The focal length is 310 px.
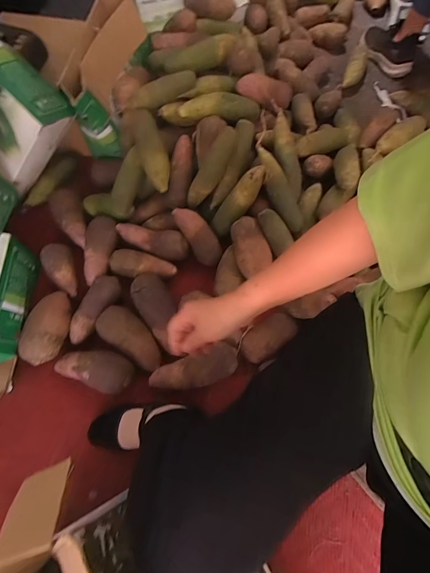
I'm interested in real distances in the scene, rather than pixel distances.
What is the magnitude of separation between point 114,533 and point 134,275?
512mm

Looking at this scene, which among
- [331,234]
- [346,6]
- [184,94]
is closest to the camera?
[331,234]

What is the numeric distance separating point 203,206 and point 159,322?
313 millimetres

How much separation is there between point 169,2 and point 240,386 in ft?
3.91

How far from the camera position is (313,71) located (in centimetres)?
100.4

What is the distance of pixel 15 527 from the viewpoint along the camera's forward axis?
315mm

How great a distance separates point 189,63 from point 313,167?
434 mm

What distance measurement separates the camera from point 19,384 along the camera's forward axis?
2.332 ft

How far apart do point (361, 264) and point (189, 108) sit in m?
0.60

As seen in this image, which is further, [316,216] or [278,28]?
[278,28]

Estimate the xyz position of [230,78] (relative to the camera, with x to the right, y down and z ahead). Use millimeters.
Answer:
(39, -537, 806)

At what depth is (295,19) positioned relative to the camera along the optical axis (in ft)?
3.68

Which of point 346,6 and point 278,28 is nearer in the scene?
point 278,28

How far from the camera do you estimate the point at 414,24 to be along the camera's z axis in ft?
3.12

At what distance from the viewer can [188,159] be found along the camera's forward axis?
778mm

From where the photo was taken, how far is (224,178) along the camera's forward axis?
76.1cm

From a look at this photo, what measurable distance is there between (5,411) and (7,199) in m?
0.47

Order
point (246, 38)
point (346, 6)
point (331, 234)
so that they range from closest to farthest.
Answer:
point (331, 234)
point (246, 38)
point (346, 6)

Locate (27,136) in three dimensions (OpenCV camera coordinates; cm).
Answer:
(-39.0, -31.2, 65.1)

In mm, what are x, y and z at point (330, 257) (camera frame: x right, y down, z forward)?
(126, -32, 339)

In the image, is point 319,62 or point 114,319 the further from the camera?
point 319,62

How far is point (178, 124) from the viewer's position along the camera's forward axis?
0.81 m

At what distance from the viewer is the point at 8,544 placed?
303 mm
